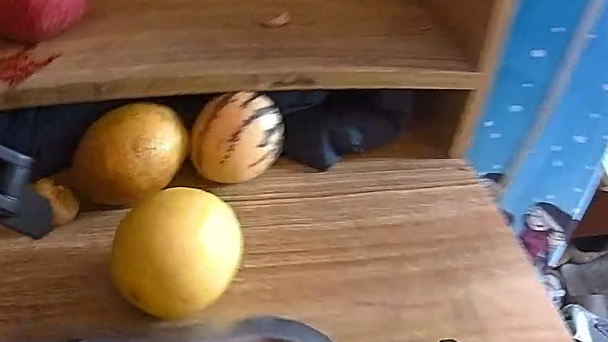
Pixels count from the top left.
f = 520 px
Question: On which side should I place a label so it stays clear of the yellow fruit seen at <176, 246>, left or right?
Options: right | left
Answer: right

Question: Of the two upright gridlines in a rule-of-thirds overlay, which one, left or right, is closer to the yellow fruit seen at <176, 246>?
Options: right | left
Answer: left

